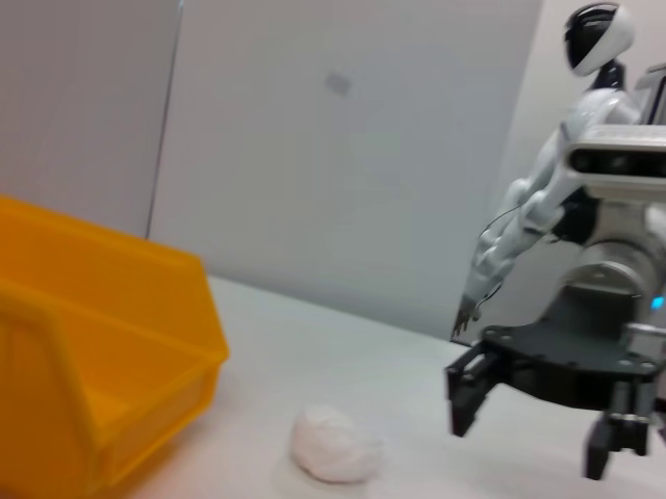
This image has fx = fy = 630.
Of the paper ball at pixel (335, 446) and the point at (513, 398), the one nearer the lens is the paper ball at pixel (335, 446).
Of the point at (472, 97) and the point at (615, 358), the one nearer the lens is the point at (615, 358).
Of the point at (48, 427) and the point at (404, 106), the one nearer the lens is the point at (48, 427).
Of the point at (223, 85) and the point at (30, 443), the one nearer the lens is the point at (30, 443).
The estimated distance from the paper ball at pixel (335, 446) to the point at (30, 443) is 178mm.
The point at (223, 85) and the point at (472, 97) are 283mm apart.
